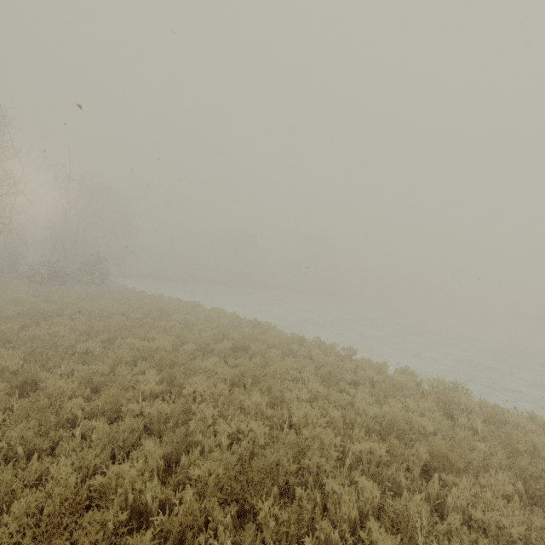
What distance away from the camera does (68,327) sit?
10148 millimetres

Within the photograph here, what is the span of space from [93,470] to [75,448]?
62 centimetres

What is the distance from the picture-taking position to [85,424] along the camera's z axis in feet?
15.7

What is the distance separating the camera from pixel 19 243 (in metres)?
31.6

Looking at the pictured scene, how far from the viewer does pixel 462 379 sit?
10672mm

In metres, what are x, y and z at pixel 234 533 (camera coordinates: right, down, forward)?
(-0.45, 3.09, 3.22)

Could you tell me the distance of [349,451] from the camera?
472cm

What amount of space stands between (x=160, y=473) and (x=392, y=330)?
20083 millimetres

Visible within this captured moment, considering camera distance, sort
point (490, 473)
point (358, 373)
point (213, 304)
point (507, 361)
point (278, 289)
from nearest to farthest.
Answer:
point (490, 473) → point (358, 373) → point (507, 361) → point (213, 304) → point (278, 289)

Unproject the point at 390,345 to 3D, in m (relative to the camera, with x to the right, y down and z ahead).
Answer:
(6.78, 4.19, 15.67)

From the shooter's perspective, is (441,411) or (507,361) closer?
(441,411)

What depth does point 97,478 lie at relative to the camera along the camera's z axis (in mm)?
3211

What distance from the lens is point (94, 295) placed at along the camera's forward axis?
18984 mm

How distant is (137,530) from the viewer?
127 inches

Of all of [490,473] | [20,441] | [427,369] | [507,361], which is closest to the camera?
[20,441]

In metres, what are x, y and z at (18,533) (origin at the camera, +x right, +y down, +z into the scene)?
(-2.58, 2.65, 2.77)

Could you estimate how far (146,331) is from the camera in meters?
10.6

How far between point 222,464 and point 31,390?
5093mm

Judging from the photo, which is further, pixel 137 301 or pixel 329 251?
pixel 329 251

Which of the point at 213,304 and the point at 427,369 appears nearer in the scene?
the point at 427,369
